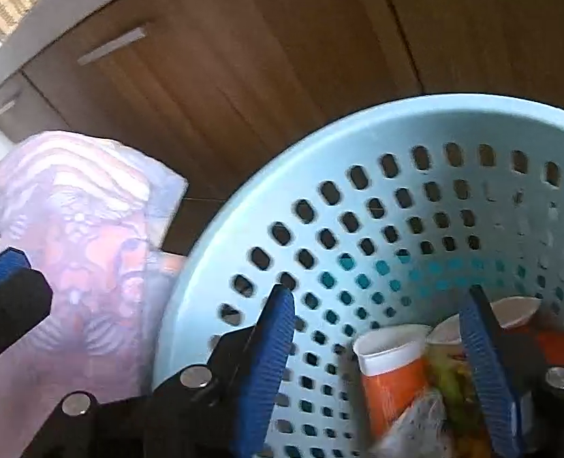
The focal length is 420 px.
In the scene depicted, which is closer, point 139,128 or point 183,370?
point 183,370

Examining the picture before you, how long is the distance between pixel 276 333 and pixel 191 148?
46.6cm

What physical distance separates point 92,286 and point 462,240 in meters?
0.264

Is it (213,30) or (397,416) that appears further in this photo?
(213,30)

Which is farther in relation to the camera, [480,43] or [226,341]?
[480,43]

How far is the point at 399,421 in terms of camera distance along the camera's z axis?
11.28 inches

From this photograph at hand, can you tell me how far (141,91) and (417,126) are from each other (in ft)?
1.173

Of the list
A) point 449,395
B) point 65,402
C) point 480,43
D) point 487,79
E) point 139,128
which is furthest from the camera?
point 139,128

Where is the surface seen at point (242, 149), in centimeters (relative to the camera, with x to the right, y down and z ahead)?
(-4.7, -9.1, 48.4)

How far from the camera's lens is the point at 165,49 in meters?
0.379

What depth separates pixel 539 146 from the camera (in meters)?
0.185

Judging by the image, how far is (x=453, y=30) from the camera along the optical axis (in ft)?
0.783

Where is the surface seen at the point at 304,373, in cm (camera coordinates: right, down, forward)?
(1.3, 10.8, 30.4)

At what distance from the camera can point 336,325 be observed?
1.075ft

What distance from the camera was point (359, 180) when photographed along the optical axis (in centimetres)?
26.3

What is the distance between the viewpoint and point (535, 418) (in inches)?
2.46

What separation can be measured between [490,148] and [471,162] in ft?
0.059

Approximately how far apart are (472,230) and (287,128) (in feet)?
0.711

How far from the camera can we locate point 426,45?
0.261 metres

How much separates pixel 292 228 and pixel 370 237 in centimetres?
6.3

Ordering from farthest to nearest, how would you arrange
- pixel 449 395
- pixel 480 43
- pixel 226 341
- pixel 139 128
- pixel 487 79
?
1. pixel 139 128
2. pixel 449 395
3. pixel 487 79
4. pixel 480 43
5. pixel 226 341

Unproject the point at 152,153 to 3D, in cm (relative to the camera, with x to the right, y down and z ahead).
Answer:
(-19.7, -10.7, 59.9)

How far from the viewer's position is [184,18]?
0.330m
